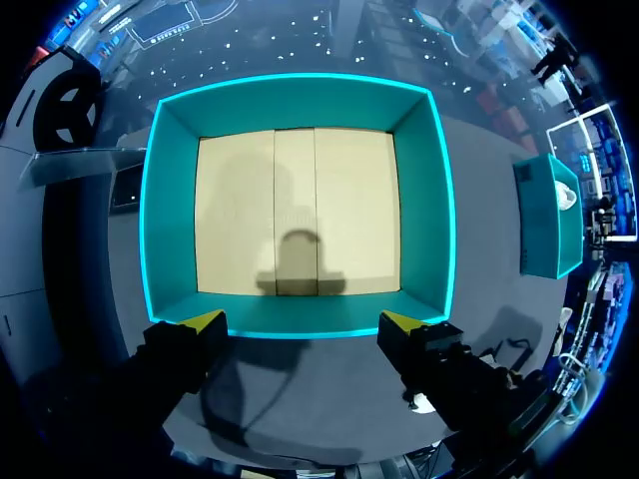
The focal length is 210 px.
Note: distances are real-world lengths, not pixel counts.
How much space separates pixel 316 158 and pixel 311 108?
0.086 meters

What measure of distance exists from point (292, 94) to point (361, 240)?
0.246m

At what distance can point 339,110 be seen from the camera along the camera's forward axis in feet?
0.899

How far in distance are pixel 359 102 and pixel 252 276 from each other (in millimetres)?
316

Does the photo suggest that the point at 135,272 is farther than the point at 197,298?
Yes

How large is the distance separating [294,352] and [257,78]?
16.72 inches

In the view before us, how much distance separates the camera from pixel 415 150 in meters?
0.266

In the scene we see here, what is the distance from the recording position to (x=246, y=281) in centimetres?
33.3

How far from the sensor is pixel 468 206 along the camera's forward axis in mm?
347

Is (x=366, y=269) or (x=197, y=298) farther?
(x=366, y=269)

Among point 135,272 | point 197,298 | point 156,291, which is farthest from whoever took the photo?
point 135,272

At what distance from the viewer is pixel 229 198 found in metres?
0.328

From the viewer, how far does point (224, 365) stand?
33.5 centimetres

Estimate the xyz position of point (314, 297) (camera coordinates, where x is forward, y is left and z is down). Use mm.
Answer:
(323, -2, 93)

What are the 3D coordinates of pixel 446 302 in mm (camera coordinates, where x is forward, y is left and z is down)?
(207, -160, 76)

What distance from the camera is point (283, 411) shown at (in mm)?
340

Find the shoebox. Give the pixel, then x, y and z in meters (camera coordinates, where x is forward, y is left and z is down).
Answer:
(300,100), at (0.246, 0.017, -0.191)

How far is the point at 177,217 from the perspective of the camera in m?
0.274
